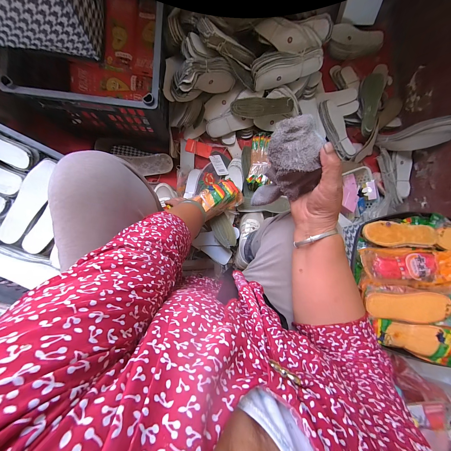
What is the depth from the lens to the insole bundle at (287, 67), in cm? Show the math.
Opposite edges: (251, 72), (323, 60)
Physical span parallel to the image plane ≈ 25.1 cm
Span in the image = √((323 - 251)² + (72 - 60)²) = 73 px
Focal length ≈ 200 px
Distance = focal length · physical span / span in the image = 200 · 25.1 / 73 = 68.8 cm
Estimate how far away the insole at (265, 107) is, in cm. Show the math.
Opposite edges: (231, 110), (293, 102)
Physical span parallel to the image plane ≈ 22.3 cm
Span in the image = √((293 - 231)² + (110 - 102)²) = 63 px
Distance = focal length · physical span / span in the image = 200 · 22.3 / 63 = 70.8 cm
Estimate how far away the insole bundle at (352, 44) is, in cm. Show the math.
Opposite edges: (328, 42), (383, 42)
Physical span parallel to the image plane ≈ 22.4 cm
Span in the image = 383 - 328 = 55 px
Distance = focal length · physical span / span in the image = 200 · 22.4 / 55 = 81.5 cm
